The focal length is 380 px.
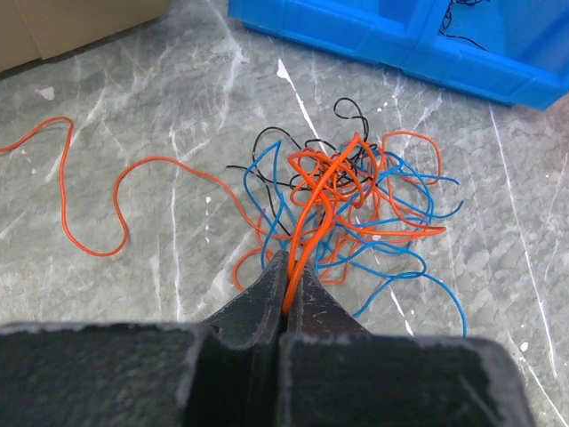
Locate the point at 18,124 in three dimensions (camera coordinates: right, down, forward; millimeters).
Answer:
(-178, -60, 268)

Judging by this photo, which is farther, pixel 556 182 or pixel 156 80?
pixel 556 182

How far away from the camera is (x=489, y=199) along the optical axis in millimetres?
328

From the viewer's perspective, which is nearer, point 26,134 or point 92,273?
point 92,273

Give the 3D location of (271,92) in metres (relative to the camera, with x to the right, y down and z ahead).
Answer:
(-0.010, -0.101, 0.322)

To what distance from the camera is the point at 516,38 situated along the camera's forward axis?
1.287 feet

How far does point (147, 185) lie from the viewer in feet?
0.89

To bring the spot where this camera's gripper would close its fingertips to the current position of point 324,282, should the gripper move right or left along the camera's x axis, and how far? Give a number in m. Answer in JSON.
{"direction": "right", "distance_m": 0.025}

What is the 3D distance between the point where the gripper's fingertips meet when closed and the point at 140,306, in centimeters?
13.5

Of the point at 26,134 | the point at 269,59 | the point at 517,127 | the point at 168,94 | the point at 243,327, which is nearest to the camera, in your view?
the point at 243,327

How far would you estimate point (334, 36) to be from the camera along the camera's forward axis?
1.030 ft

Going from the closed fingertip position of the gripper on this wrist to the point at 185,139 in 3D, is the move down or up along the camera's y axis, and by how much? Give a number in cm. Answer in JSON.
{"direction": "up", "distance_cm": 7.3}

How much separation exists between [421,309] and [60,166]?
10.63 inches

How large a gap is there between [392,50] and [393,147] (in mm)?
81

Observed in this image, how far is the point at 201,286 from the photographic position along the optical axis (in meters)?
0.25

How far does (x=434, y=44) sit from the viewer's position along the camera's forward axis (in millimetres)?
306

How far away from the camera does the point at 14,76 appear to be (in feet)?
0.92

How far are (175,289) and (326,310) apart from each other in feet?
0.59

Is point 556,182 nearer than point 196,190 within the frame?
No

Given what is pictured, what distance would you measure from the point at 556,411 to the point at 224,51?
384mm

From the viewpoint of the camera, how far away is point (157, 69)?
1.007ft

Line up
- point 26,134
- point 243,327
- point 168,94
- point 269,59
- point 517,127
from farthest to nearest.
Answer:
point 517,127, point 269,59, point 168,94, point 26,134, point 243,327

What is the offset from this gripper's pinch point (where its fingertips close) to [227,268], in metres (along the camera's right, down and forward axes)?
(-0.042, 0.018, 0.111)

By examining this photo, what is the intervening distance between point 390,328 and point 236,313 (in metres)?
0.21

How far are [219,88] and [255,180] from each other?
0.09 m

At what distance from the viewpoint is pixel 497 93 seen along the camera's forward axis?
343 millimetres

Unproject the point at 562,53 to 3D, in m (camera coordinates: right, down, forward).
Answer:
(0.250, -0.144, 0.326)
